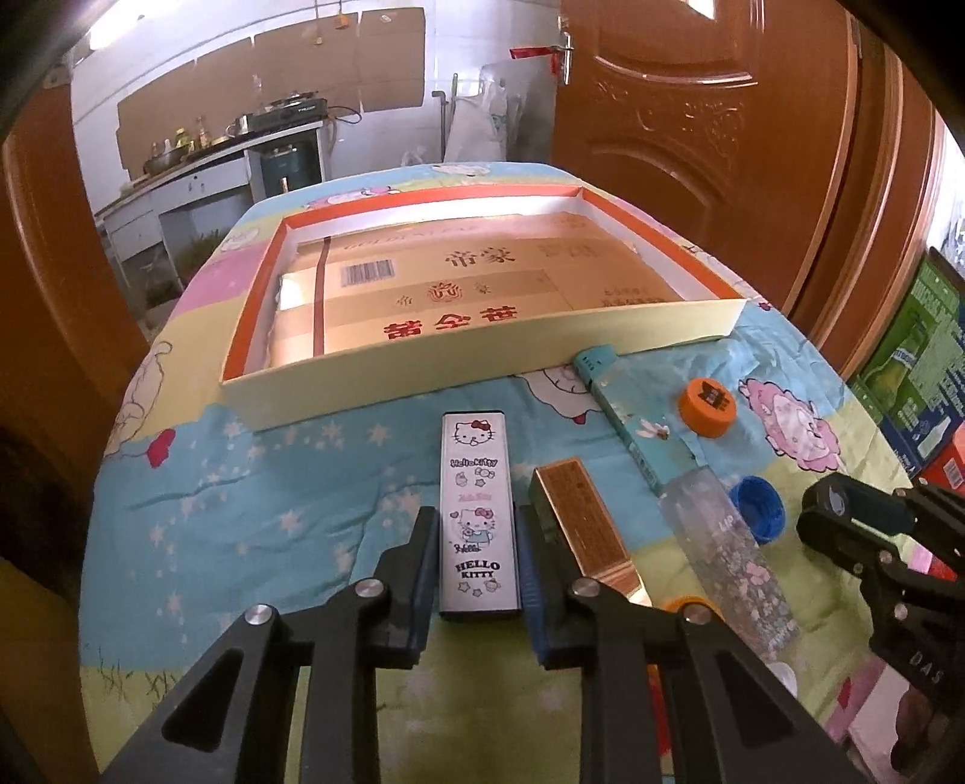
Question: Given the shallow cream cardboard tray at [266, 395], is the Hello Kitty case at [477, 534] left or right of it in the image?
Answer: Right

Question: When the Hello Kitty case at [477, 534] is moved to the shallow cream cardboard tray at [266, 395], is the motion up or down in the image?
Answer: Up

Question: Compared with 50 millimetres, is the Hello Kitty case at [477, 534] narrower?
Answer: Yes

